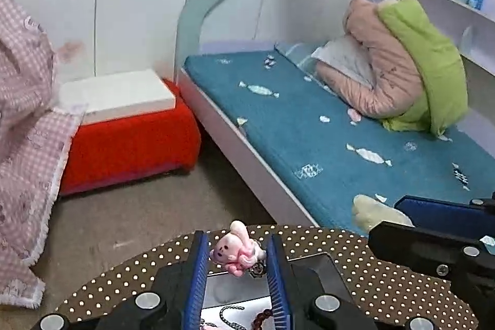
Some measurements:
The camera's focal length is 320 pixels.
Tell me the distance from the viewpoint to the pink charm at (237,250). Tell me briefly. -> The estimated depth of the pink charm at (237,250) from the camera is 12.6 cm.
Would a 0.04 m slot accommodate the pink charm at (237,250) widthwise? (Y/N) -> Y
